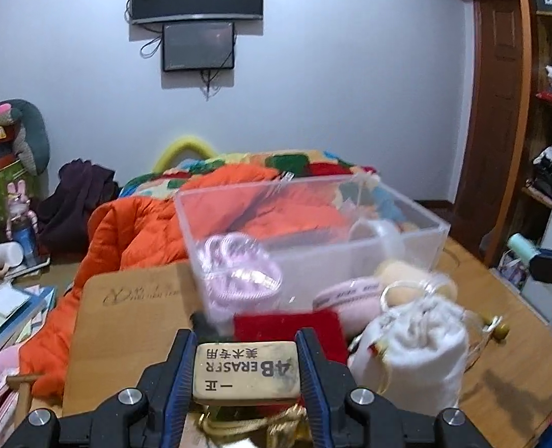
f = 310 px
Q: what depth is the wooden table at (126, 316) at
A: 26.1cm or so.
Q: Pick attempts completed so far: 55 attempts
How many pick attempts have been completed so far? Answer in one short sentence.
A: So far, 55 pick attempts have been completed.
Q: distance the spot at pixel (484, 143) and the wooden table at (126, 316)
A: About 260.2cm.
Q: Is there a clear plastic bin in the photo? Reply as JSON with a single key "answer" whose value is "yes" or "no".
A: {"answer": "yes"}
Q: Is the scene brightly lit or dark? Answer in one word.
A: Bright
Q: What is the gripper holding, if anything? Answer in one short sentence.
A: The gripper is holding a small tan block with dark printed lettering that appears upside down.
